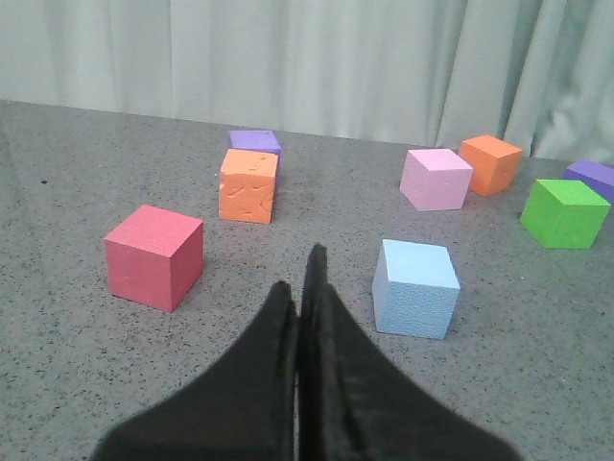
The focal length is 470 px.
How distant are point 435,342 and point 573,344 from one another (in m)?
0.129

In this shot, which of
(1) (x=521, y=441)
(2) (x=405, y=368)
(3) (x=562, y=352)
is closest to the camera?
(1) (x=521, y=441)

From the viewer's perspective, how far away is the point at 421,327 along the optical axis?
409mm

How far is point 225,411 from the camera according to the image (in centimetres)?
6.3

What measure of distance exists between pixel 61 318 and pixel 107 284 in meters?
0.050

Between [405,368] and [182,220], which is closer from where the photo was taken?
[405,368]

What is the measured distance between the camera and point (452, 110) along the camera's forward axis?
29.93 inches

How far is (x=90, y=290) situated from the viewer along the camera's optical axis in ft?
1.387

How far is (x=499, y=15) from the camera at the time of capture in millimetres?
683

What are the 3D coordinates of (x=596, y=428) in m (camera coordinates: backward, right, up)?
(-0.352, 0.215, -0.163)

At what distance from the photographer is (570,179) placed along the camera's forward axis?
621 millimetres

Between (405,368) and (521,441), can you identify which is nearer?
(521,441)

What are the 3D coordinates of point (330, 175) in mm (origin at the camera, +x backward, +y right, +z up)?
(-670, 32, 48)

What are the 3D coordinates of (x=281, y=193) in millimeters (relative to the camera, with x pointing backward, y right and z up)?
(-610, -34, 20)

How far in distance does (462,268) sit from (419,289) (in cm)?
14.1

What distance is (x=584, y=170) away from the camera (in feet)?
2.034

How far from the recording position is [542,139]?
804mm

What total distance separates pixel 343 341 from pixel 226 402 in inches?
1.15

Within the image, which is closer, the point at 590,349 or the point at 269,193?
the point at 590,349

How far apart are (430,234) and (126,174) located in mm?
390

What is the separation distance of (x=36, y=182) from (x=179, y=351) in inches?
13.01

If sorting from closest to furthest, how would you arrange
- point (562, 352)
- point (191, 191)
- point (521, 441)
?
point (521, 441), point (562, 352), point (191, 191)

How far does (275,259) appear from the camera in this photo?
1.601ft
